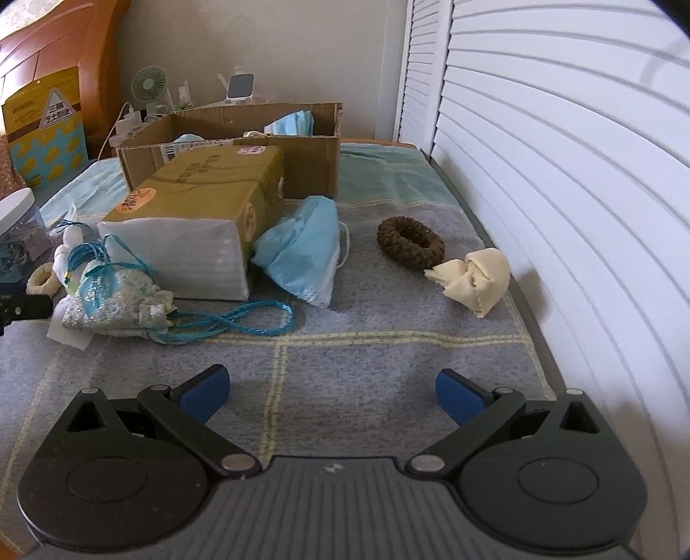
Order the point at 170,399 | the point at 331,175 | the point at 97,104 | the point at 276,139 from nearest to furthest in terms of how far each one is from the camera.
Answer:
the point at 170,399 < the point at 276,139 < the point at 331,175 < the point at 97,104

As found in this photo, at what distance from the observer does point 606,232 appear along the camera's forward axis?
127 millimetres

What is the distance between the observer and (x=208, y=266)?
168 mm

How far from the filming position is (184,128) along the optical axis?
34.6 centimetres

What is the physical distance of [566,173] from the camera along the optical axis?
0.158 meters

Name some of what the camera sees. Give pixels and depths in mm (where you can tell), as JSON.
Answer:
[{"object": "open cardboard box", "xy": [310, 163], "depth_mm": 260}, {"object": "cream cloth", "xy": [476, 276], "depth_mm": 176}, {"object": "tissue pack", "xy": [193, 223], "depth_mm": 152}, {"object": "brown scrunchie", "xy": [409, 242]}, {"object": "pouch", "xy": [116, 302], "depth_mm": 146}, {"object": "blue face mask", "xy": [301, 254], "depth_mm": 174}]

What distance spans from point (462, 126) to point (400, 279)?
9.80 inches

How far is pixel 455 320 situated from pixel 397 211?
0.123m

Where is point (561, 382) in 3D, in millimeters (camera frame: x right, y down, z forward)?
(144, 55, 161)

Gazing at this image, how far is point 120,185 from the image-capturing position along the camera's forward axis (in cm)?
33.4

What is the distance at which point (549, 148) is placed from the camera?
0.561 ft

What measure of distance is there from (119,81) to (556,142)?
1193mm

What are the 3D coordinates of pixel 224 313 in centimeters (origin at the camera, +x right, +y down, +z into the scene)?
(-6.4, 1.1, 17.9)

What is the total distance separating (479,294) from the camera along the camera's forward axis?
174 millimetres

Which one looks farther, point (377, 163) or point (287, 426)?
point (377, 163)

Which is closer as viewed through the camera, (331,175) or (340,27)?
(331,175)

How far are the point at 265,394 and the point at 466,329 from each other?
118mm

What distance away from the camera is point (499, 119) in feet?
0.771
